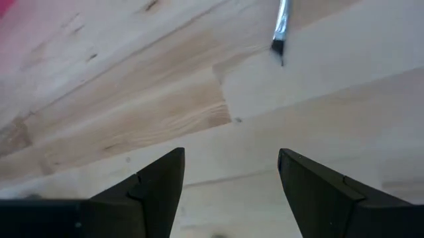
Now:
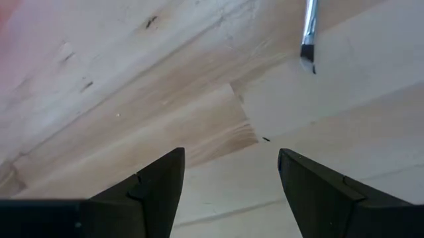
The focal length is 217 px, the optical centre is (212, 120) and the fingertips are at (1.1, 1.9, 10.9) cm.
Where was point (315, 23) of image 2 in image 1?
[286, 22]
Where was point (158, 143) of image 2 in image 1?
[150, 113]
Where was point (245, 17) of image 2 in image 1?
[231, 9]
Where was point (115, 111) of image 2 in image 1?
[115, 81]
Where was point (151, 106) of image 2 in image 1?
[147, 79]
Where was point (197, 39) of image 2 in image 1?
[192, 23]
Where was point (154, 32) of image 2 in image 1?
[153, 14]
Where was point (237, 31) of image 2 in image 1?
[224, 20]
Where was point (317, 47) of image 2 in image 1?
[286, 42]
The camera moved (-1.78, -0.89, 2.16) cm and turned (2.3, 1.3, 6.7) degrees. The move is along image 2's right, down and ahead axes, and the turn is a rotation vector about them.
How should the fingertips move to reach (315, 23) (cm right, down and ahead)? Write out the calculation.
Same point in image 1: (286, 22)
Lens distortion: small
With the camera's turn undone = (286, 22) rotated by (-2.3, -1.3, -6.7) degrees = (268, 25)
Disparity in x = 268 - 315 = -47 px
Pixels from centre = 268 - 212 = 56 px
Depth = (focal length · move right - pixels from centre · move ahead) / disparity = (217 · (-1.78) - 56 · 2.16) / (-47) = (-386.26 - 120.96) / (-47) = -507.22 / (-47) = 10.8 cm
Right of the camera = (x - centre x) · depth / focal length = (315 - 212) · 10.8 / 217 = 5.1 cm
Down from the camera = (y - centre y) · depth / focal length = (23 - 120) · 10.8 / 217 = -4.8 cm
Offset = (right, down, depth) - fingertips = (5.1, -4.8, 10.8) - (1.1, 1.9, 10.9) = (4.0, -6.7, -0.1) cm
Is that point where the fingertips would close? no
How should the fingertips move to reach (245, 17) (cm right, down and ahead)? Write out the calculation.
Same point in image 1: (231, 9)
Lens distortion: small
With the camera's turn undone = (231, 9) rotated by (-2.3, -1.3, -6.7) degrees = (213, 19)
Disparity in x = 213 - 245 = -32 px
Pixels from centre = 213 - 212 = 1 px
Depth = (focal length · move right - pixels from centre · move ahead) / disparity = (217 · (-1.78) - 1 · 2.16) / (-32) = (-386.26 - 2.16) / (-32) = -388.42 / (-32) = 12.1 cm
Right of the camera = (x - centre x) · depth / focal length = (245 - 212) · 12.1 / 217 = 1.8 cm
Down from the camera = (y - centre y) · depth / focal length = (17 - 120) · 12.1 / 217 = -5.7 cm
Offset = (right, down, depth) - fingertips = (1.8, -5.7, 12.1) - (1.1, 1.9, 10.9) = (0.7, -7.6, 1.2) cm
Is that point where the fingertips would close? no
